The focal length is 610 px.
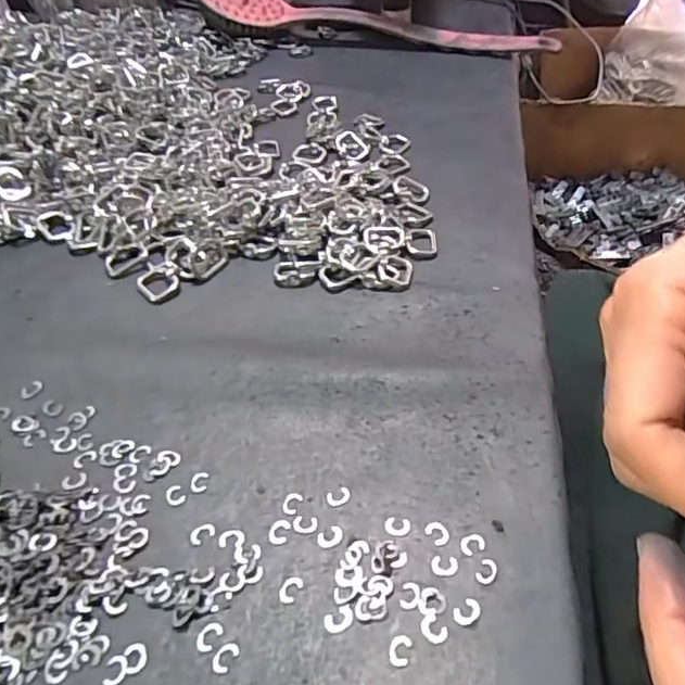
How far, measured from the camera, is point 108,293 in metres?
0.32

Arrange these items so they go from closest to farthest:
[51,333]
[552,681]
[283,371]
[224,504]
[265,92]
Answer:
1. [552,681]
2. [224,504]
3. [283,371]
4. [51,333]
5. [265,92]

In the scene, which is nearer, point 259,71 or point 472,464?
point 472,464

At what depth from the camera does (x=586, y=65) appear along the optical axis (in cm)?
86.9

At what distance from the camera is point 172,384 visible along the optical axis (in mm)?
264

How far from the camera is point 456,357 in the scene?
0.858 ft

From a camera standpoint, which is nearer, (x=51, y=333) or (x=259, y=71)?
(x=51, y=333)

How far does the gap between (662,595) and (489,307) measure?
0.16 m

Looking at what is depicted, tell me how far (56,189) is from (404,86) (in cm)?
25.9

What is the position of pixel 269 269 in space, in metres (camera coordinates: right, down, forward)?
(-0.035, -0.039, 0.317)

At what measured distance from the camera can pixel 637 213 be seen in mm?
564

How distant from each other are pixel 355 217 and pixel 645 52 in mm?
792

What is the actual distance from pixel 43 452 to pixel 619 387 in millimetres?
209

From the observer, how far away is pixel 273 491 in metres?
0.23

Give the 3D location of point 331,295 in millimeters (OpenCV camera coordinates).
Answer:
(-4, -24, 297)

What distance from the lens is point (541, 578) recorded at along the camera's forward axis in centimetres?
19.7

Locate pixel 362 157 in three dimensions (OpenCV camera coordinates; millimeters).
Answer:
(14, -120, 385)

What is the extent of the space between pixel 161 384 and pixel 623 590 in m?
0.27

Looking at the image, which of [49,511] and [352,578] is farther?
[49,511]

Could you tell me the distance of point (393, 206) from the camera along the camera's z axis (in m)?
0.34

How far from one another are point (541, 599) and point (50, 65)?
1.410ft

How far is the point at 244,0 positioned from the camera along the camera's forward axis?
0.53 meters

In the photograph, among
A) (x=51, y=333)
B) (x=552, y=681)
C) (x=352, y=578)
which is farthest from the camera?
(x=51, y=333)
